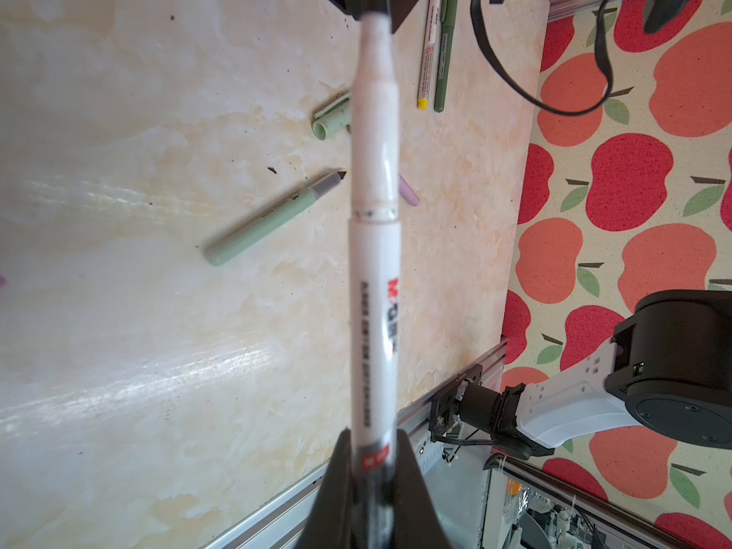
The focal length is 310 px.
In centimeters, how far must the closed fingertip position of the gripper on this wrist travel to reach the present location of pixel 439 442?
47.1

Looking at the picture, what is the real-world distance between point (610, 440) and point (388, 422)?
2.759 ft

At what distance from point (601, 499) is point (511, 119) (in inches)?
30.26

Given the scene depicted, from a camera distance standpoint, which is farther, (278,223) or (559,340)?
(559,340)

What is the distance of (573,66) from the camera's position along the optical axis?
26.53 inches

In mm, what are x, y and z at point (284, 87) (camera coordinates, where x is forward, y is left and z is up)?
(198, 53, 114)

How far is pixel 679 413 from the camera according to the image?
22.2cm

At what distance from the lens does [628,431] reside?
0.635 meters

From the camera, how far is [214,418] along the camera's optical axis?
0.196m

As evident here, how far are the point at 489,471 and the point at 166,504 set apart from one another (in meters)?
0.855

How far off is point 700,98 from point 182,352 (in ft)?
2.915

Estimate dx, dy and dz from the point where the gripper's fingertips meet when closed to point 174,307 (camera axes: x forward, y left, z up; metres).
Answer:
(0.073, 0.104, 0.033)

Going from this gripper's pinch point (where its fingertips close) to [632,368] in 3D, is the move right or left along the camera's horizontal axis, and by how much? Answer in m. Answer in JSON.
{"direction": "right", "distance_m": 0.214}

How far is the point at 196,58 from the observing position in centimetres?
15.8

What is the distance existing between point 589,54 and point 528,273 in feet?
1.525

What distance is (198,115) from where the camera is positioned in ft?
0.533

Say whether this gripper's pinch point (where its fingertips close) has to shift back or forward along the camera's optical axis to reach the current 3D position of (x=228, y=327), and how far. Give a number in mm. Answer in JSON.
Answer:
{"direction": "forward", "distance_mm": 99}

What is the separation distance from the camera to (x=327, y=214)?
0.801ft

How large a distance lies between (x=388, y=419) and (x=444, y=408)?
1.511ft

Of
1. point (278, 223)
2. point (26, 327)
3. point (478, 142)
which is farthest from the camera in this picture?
point (478, 142)

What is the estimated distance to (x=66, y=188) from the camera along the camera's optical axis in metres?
0.129

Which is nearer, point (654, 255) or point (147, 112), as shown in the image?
point (147, 112)

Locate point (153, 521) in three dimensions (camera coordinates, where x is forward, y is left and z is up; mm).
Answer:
(177, 119, -130)

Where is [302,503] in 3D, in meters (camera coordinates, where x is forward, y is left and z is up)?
(0.272, 0.055, -0.187)

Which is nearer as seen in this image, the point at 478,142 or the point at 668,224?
the point at 478,142

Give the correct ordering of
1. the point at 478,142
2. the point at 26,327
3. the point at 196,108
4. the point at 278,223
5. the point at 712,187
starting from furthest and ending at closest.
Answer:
the point at 712,187, the point at 478,142, the point at 278,223, the point at 196,108, the point at 26,327

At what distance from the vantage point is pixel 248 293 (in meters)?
0.201
